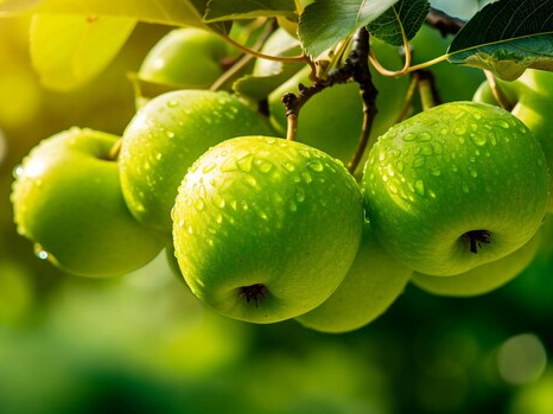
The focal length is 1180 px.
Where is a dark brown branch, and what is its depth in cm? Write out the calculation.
Location: (363, 93)
Edge pixels: (354, 172), (363, 27)
Span in pixels = √((363 - 354)² + (172 - 27)²) = 145 px
Physical span ≈ 6.8 cm
Depth = focal length · physical span / span in pixels = 1180 · 6.8 / 145 = 55.3 cm
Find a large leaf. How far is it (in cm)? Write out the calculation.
Location: (120, 1)
Edge pixels: (31, 7), (198, 12)
Span in pixels = √((198 - 31)² + (12 - 7)²) = 167 px
Physical span ≈ 6.7 cm
Depth = focal length · physical span / span in pixels = 1180 · 6.7 / 167 = 47.3 cm
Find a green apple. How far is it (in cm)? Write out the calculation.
Location: (265, 227)
Edge pixels: (182, 272), (353, 179)
Span in pixels = √((353 - 182)² + (272 - 179)²) = 195 px
Physical span ≈ 8.0 cm
Depth = focal length · physical span / span in pixels = 1180 · 8.0 / 195 = 48.4 cm
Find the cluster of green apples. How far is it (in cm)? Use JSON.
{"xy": [306, 191], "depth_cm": 48.5}
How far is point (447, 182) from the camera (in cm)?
49.1
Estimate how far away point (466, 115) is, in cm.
50.5
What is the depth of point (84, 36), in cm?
60.9
